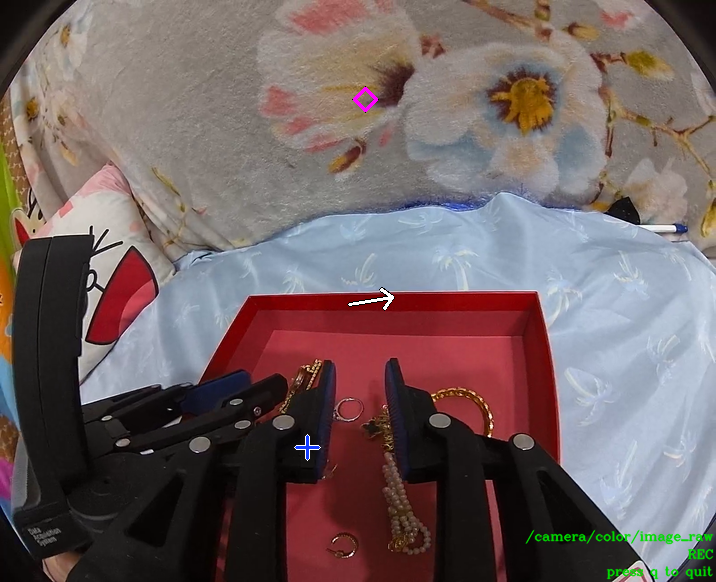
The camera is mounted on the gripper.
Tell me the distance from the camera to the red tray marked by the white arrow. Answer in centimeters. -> 19.9 centimeters
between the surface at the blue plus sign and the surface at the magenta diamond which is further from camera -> the surface at the magenta diamond
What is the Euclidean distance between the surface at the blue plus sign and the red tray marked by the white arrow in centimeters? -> 14.0 centimeters
